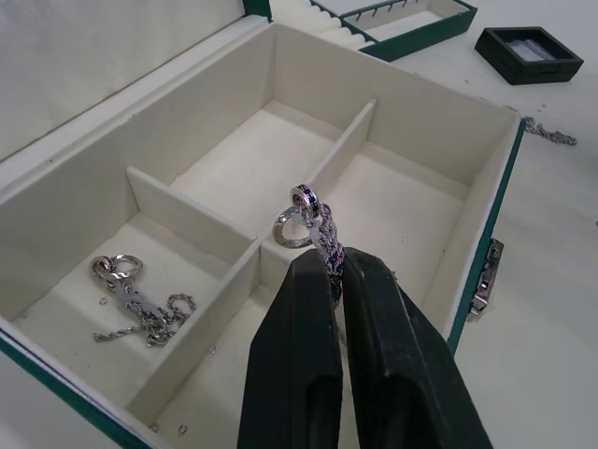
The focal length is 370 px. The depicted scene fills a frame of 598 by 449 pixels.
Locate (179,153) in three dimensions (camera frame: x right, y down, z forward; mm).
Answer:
(-69, -40, 213)

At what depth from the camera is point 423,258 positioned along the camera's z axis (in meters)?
0.206

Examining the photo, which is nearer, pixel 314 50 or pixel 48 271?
pixel 48 271

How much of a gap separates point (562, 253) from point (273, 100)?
221mm

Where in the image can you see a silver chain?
(316,230)

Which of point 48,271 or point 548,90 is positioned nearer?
point 48,271

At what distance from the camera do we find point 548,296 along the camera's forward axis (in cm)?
20.4

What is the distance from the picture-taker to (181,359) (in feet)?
0.458

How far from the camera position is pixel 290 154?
247 mm

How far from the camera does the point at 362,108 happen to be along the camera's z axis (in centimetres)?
25.0

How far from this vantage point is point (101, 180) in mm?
171

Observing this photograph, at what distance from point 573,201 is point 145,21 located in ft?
0.958

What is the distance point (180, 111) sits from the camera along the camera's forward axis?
0.655 feet

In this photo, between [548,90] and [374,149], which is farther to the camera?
[548,90]

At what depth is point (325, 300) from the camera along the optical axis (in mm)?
72

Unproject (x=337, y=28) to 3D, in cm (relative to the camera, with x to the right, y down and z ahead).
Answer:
(3.4, -17.4, 32.6)

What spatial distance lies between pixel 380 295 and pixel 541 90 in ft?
1.211

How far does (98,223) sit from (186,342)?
8.4 cm
